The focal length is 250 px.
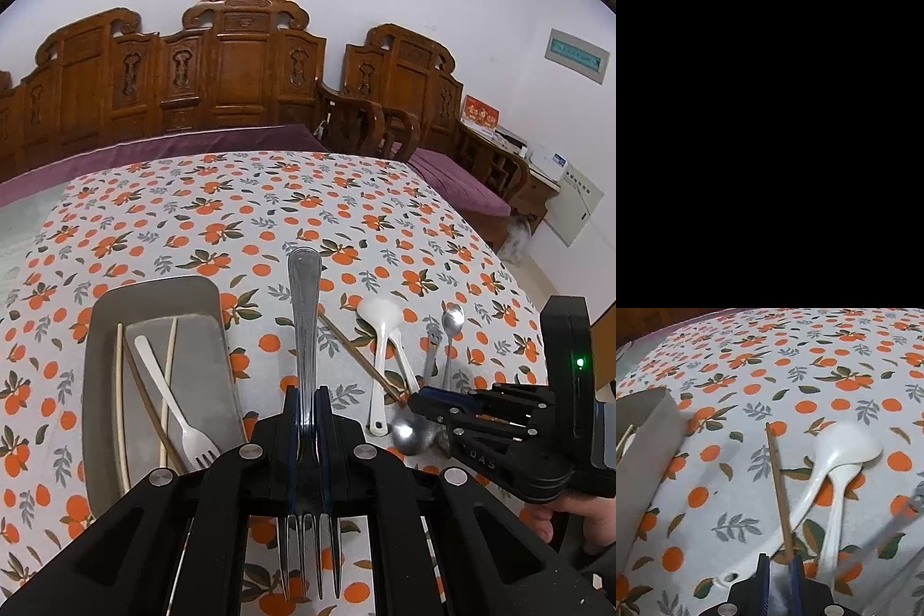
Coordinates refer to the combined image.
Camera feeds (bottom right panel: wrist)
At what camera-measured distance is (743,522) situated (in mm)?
179

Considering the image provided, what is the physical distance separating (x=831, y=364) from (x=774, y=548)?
0.780 feet

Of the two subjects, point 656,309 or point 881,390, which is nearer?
point 881,390

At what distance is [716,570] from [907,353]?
0.35m

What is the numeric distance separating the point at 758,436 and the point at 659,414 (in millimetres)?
100

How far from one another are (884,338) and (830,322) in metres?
0.12

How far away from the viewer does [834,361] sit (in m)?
0.29

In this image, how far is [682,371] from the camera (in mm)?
397

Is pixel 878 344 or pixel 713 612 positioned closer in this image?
pixel 713 612

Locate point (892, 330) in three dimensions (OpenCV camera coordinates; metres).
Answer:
(0.200, -0.234, 0.343)

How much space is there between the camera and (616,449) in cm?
28.3

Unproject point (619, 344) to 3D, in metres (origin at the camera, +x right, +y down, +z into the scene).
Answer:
(-1.140, -0.949, 1.482)

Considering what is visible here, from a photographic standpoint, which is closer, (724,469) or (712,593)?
(712,593)

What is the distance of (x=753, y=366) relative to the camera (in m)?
0.33

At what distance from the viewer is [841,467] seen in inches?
6.86

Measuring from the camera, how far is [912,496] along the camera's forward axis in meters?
0.16

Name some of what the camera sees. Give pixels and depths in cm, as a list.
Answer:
- brown chopstick (779,488): 18.8 cm

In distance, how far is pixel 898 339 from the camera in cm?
31.8
